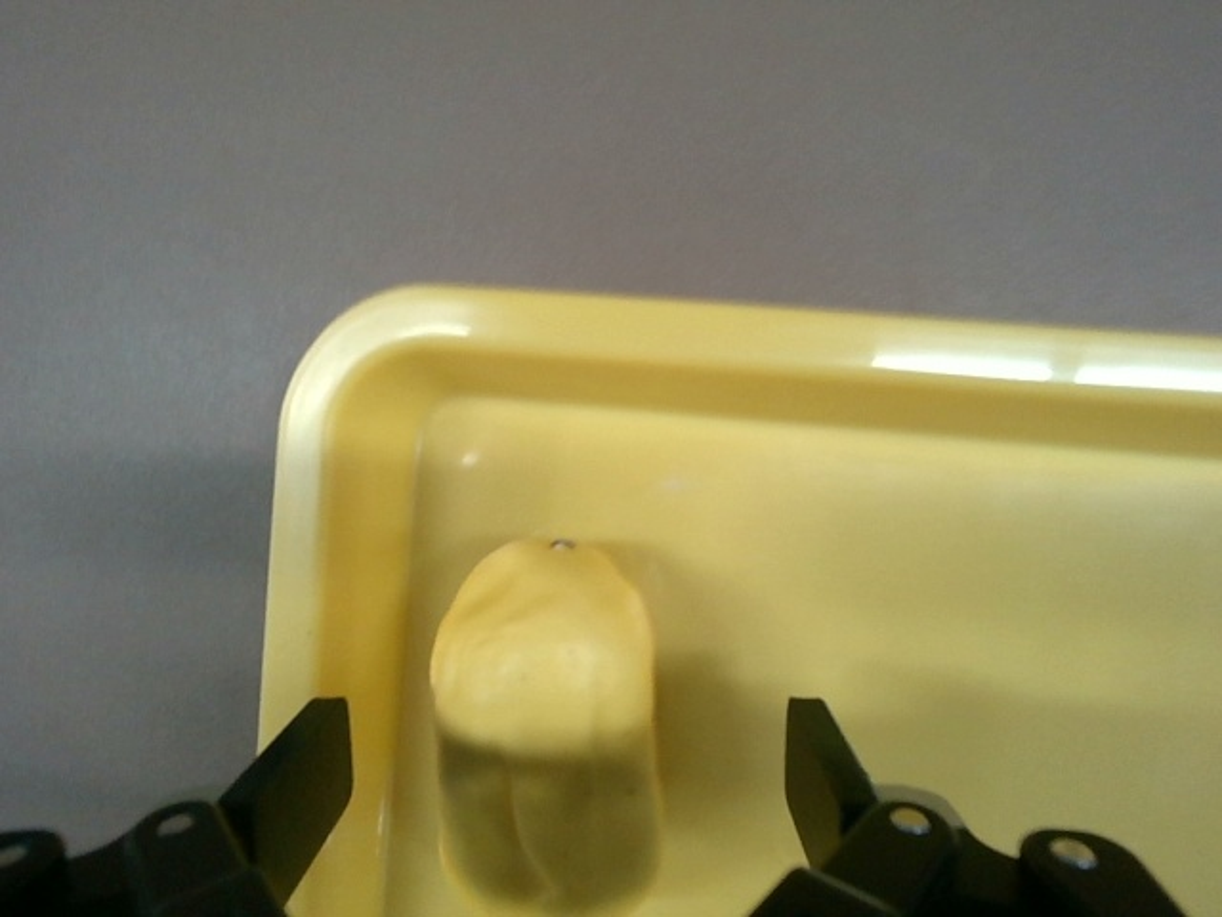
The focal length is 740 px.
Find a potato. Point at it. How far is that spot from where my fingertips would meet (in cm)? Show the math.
Where the fingertips would meet: at (570, 746), depth: about 16.4 cm
Potato: at (548, 717), depth: about 16.5 cm
Forward = object depth - fingertip depth = 16.5 - 16.4 = 0.1 cm
Right of the fingertips: about -0.5 cm
Down from the fingertips: about -0.6 cm
Total distance = sqrt(forward^2 + right^2 + down^2) = sqrt(0.1^2 + (-0.5)^2 + (-0.6)^2) = 0.8 cm
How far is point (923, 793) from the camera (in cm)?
19.0
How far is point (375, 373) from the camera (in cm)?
19.0
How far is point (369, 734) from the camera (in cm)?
20.8
